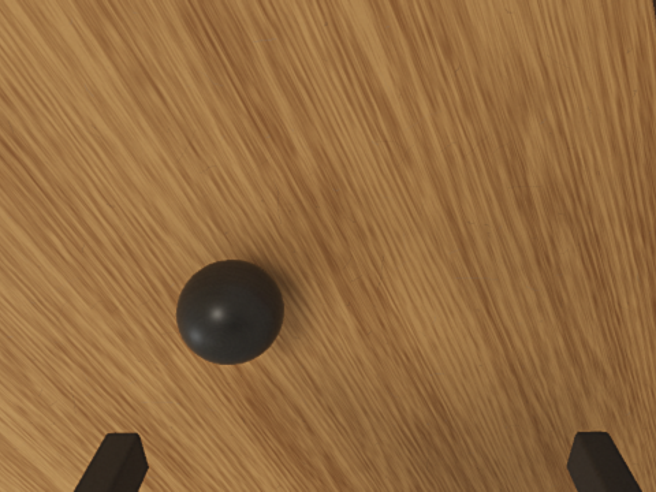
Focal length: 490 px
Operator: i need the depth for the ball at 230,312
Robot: Around 16.9 cm
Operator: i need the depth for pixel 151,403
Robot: Around 23.8 cm
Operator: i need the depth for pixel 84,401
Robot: Around 23.9 cm
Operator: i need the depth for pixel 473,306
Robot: Around 20.7 cm
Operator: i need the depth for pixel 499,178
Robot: Around 18.1 cm
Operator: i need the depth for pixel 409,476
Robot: Around 25.6 cm
